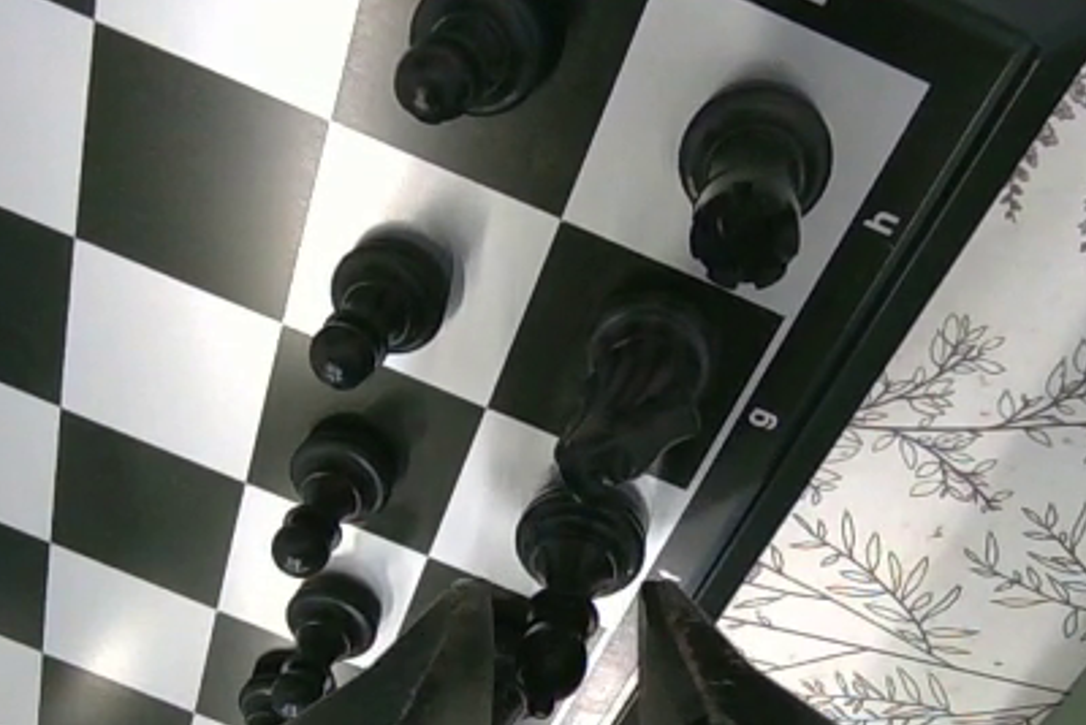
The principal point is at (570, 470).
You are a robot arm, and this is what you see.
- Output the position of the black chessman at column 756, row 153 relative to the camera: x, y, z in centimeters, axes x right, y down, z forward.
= 2.1, -3.5, 11.7
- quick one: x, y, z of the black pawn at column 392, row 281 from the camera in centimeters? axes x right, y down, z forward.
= -2.3, -2.5, 13.8
